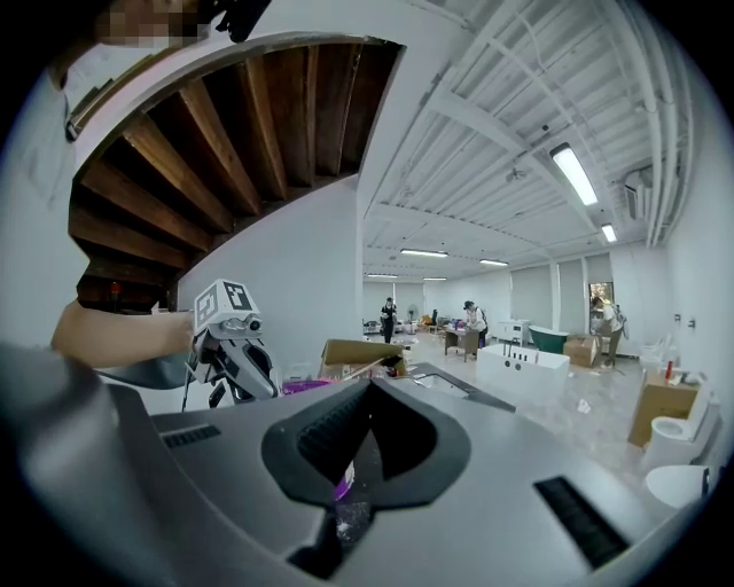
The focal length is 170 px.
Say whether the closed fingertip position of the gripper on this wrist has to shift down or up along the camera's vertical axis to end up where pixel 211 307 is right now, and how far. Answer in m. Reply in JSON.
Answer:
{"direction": "up", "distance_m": 0.034}

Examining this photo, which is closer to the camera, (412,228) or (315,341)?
(315,341)

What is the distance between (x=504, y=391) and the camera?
7.223ft

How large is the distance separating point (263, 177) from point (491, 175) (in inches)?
88.10

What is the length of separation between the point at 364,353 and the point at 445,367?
10.307 ft

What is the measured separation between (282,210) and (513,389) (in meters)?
3.873

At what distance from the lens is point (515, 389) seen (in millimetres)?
2030

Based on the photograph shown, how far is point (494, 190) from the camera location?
1.802 metres

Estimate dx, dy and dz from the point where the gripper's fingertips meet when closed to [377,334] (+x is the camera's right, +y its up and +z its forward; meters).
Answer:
(0.220, -1.220, 5.267)

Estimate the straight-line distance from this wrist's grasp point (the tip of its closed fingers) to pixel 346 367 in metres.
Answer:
1.094

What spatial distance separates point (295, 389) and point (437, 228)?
3.417m

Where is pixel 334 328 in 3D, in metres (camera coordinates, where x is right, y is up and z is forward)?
(-0.352, -0.330, 1.613)

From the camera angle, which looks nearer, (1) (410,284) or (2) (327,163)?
(2) (327,163)

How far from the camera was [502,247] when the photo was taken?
3.693 m

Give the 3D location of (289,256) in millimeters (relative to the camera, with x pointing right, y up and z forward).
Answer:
(-732, 339, 1450)

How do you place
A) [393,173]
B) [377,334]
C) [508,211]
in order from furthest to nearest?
[377,334] > [508,211] > [393,173]

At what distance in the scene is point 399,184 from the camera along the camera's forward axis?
190.4 cm

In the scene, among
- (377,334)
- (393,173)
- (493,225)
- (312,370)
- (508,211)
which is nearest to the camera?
(312,370)

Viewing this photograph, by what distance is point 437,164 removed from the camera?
1523mm

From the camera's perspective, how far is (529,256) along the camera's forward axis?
12.457 ft

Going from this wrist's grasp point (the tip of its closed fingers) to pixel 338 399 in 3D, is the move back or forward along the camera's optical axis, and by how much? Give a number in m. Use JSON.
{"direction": "back", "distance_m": 0.028}

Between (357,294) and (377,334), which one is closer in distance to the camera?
(357,294)

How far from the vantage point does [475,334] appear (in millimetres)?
3819

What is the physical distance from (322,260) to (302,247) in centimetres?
22.8

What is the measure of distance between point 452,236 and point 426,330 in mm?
3555

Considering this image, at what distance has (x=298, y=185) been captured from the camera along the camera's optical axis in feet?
4.499

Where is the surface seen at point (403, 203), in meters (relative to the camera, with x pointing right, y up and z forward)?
(0.469, 1.331, 2.348)
